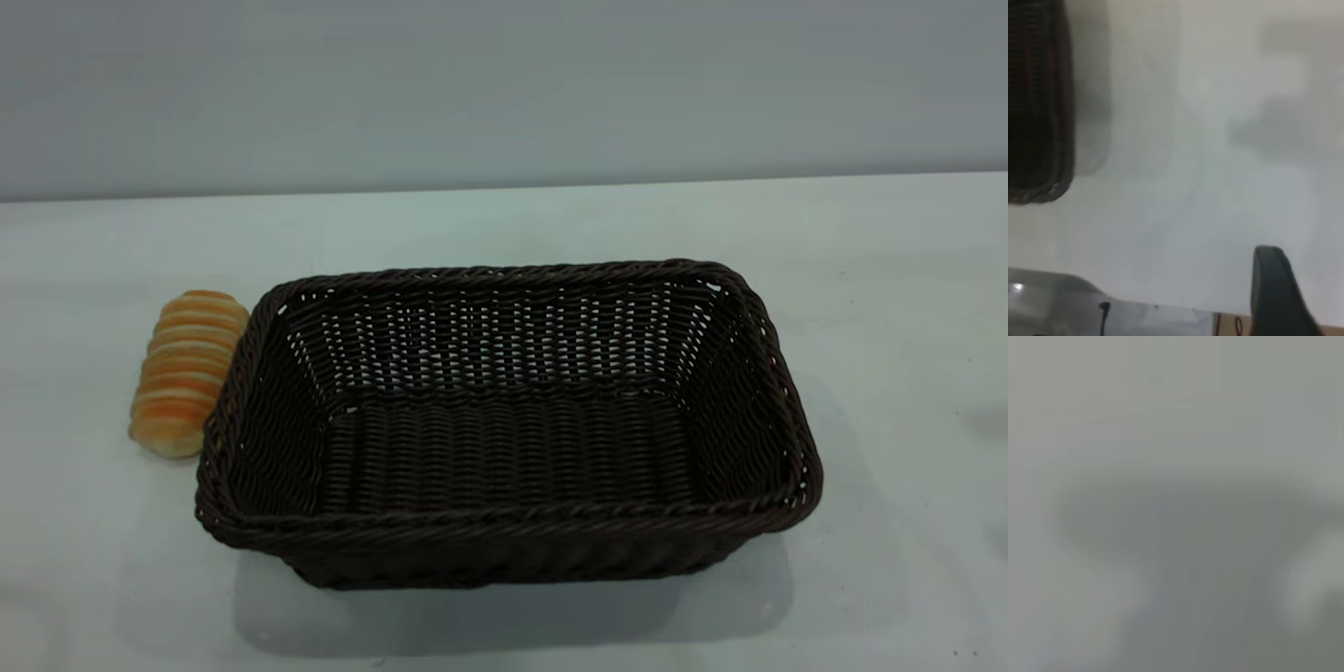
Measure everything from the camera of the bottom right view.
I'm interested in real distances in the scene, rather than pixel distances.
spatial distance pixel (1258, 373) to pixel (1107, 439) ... 6.4 cm
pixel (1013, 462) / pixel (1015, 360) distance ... 3.9 cm
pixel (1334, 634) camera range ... 39.7 cm
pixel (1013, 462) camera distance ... 41.0 cm
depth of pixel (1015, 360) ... 41.2 cm
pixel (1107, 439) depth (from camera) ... 40.8 cm
